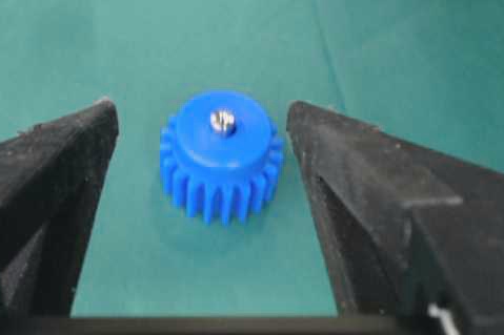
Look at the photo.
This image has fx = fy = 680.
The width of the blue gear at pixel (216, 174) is 6.3 cm.
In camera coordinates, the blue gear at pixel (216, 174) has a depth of 33.5 cm.
